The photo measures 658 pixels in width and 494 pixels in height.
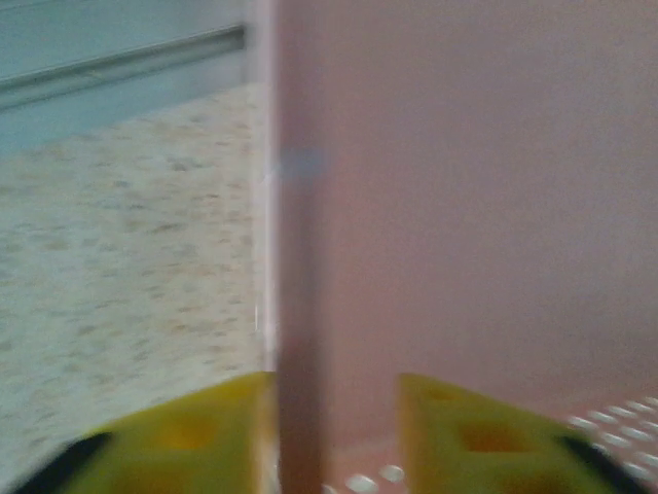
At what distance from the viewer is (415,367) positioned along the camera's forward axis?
0.607 feet

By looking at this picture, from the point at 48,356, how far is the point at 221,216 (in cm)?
7.6

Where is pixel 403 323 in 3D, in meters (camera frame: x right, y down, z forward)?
(0.034, 0.035, 0.181)

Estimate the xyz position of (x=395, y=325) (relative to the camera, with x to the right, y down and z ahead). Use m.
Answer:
(0.030, 0.036, 0.180)

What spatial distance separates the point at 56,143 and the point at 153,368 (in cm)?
8.5

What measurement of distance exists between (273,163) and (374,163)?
0.142 ft

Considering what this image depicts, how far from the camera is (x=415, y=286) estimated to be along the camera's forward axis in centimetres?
18.2

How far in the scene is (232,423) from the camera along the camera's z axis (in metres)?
0.07

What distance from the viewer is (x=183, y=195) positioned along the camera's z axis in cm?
14.6

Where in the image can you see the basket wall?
(463, 206)

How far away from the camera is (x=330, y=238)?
169mm

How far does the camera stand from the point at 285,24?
154 millimetres

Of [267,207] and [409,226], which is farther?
[409,226]

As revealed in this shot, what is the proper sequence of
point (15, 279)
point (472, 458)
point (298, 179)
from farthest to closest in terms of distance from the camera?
point (298, 179)
point (15, 279)
point (472, 458)

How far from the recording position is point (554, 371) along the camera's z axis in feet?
0.69

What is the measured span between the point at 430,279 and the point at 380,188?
0.158 feet

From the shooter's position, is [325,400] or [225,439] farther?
[325,400]

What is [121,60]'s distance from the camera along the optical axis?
142 mm
